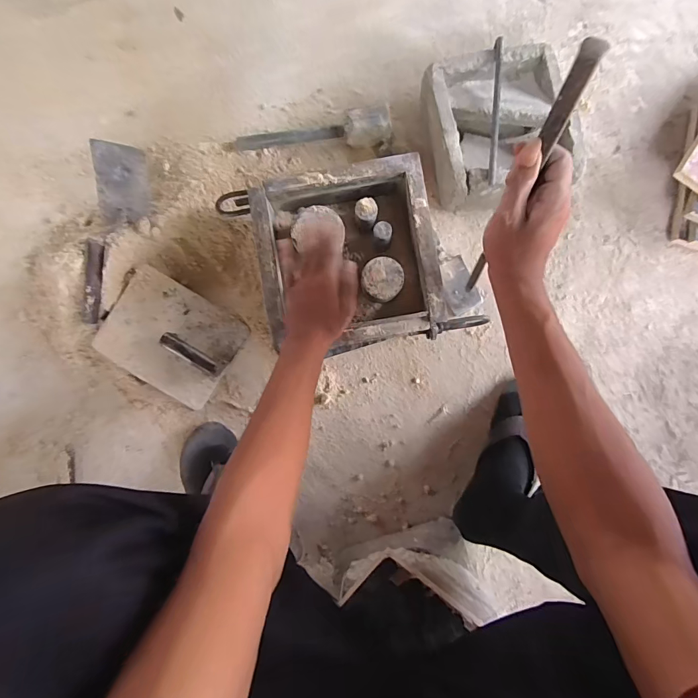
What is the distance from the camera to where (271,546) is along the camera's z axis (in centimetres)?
30.6

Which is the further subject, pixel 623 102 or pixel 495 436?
pixel 623 102

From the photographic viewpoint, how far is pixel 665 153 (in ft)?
2.211

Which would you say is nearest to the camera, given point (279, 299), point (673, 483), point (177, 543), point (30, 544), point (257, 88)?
point (30, 544)

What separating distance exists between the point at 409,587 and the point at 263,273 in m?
0.461

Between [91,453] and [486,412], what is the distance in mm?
673

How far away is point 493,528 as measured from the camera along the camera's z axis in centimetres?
53.4

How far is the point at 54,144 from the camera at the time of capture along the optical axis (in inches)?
29.32

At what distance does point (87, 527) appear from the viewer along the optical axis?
0.862 feet

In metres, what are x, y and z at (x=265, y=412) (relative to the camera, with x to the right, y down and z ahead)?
(-0.085, 0.064, 0.399)

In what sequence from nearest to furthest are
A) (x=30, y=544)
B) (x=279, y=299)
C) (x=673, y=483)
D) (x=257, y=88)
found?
(x=30, y=544), (x=279, y=299), (x=673, y=483), (x=257, y=88)

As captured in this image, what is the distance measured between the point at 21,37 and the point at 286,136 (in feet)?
1.917

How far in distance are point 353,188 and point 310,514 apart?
524 millimetres

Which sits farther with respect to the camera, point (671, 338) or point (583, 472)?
point (671, 338)

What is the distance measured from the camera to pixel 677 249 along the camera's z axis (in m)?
0.644

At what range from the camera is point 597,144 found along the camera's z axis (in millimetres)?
670

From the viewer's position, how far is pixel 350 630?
0.441 meters

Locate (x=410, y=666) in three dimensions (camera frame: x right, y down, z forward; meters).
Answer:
(0.059, 0.302, 0.373)

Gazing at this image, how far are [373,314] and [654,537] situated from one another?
0.404m

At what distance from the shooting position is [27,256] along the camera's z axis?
0.710 meters

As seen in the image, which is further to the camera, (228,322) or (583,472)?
(228,322)

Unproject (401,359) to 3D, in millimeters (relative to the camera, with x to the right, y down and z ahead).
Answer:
(89, 18, 663)

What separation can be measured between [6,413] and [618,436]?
0.894 metres
